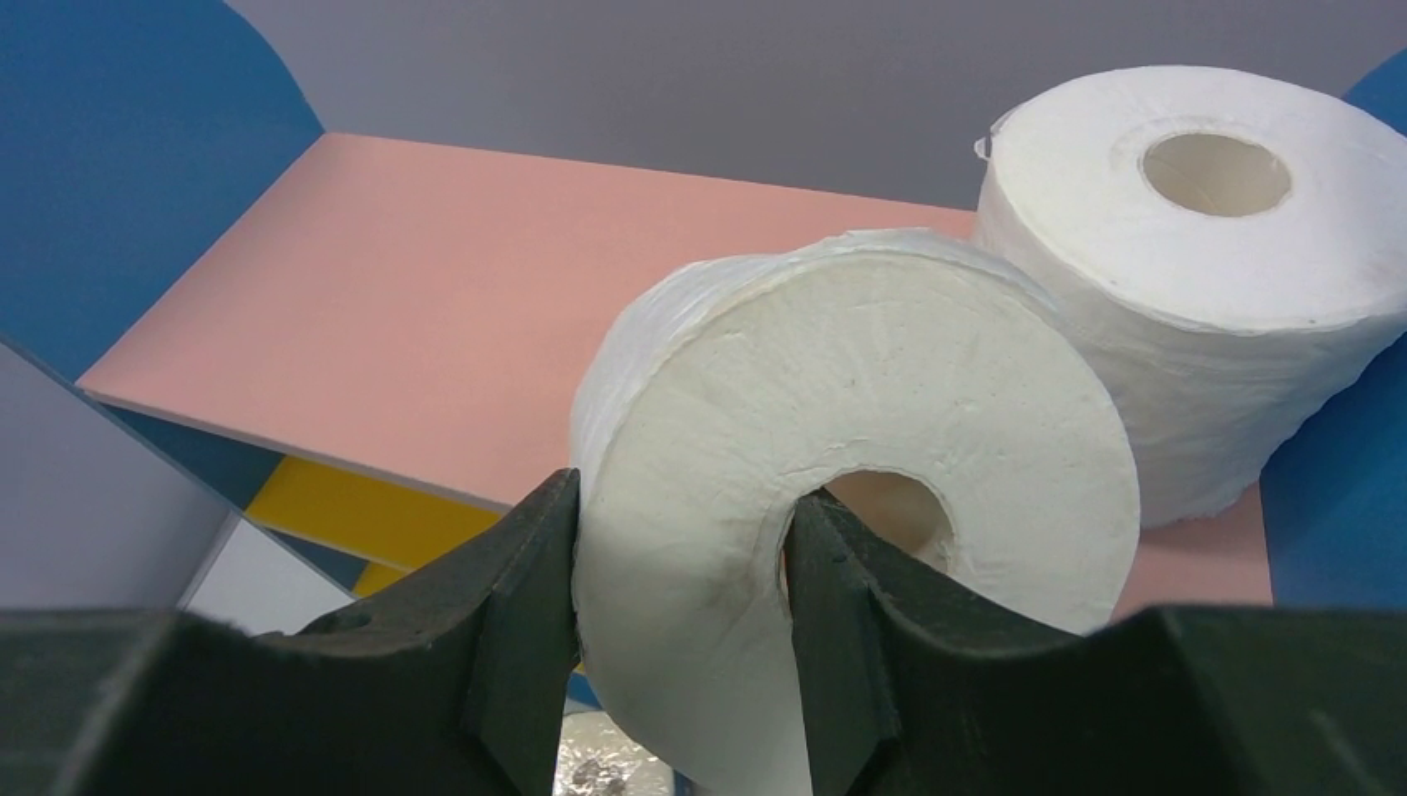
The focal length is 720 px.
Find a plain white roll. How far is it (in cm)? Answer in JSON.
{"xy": [856, 355], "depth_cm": 12.3}
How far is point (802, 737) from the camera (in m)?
0.139
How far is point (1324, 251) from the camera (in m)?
0.171
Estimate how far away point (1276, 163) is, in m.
0.191
